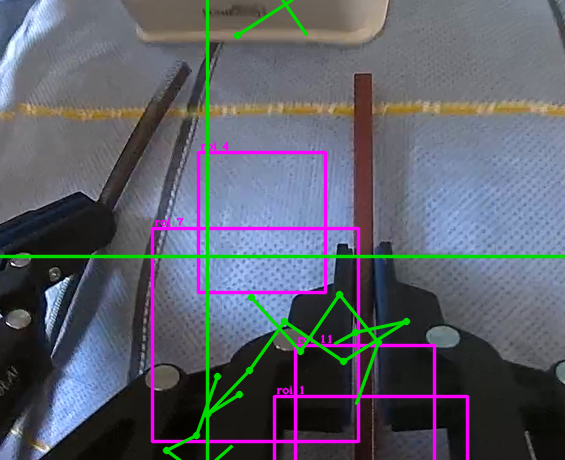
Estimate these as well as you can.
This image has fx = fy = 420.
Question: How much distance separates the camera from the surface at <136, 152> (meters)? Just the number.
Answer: 0.168

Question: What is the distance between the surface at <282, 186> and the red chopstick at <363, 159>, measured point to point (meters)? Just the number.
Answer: 0.031

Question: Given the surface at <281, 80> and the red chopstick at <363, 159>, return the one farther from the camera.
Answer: surface at <281, 80>

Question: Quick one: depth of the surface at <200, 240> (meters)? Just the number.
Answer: 0.151

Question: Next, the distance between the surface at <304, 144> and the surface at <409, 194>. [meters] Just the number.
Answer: 0.043

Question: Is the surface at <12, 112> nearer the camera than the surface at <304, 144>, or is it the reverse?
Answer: surface at <304, 144>

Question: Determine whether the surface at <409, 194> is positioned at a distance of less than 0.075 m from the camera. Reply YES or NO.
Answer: NO.

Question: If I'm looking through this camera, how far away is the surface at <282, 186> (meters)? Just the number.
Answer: 0.150

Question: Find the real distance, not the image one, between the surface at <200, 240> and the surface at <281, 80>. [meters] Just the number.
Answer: 0.073

